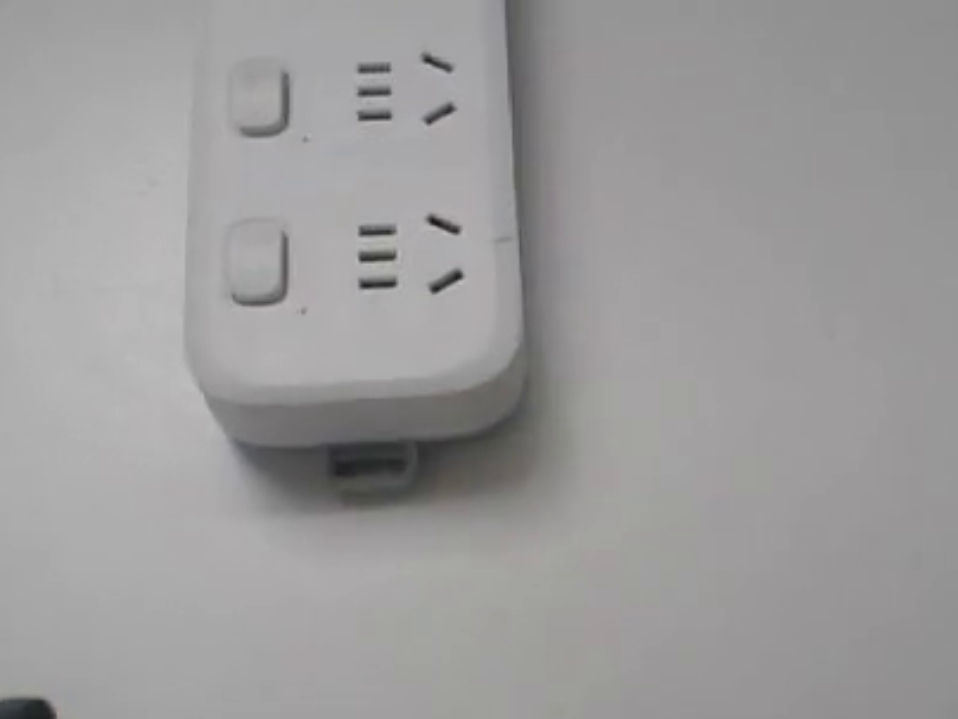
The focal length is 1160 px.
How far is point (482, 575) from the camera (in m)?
0.251
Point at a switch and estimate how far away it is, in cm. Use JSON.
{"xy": [257, 243], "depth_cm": 24.4}
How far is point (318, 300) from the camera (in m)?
0.239
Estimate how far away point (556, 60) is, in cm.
29.5
